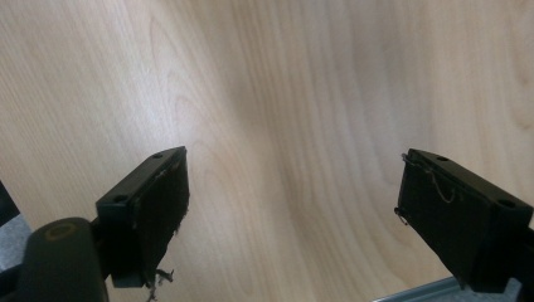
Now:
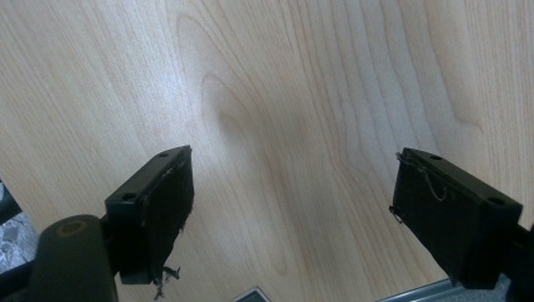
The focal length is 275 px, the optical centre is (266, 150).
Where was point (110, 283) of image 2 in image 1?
on the gripper
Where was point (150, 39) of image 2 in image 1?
[155, 112]
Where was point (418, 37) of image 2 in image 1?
[359, 122]
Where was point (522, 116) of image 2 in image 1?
hidden
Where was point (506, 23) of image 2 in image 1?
[421, 116]
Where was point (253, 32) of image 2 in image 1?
[235, 111]
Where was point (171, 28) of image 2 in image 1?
[172, 105]
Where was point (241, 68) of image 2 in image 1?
[224, 137]
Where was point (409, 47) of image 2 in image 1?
[352, 128]
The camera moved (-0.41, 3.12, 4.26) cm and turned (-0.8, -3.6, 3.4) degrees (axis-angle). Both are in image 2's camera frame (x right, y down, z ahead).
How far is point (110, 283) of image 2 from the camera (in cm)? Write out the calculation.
Same point in image 1: it moves with the camera, so can't triangulate
Estimated depth ≈ 4.8 cm
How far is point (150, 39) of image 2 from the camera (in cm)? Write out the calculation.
Same point in image 1: (155, 112)
Lens distortion: small
Corrected for the turn = (155, 112) rotated by (0.8, 3.6, -3.4) degrees = (172, 115)
Shift in y = 115 - 39 = 76 px
Pixels from centre = 115 - 150 = -35 px
Depth = (focal length × move down - pixels from centre × move ahead) / shift = (275 × 3.12 - (-35) × 4.26) / 76 = (858 - (-149.1)) / 76 = 1007.1 / 76 = 13.3 cm
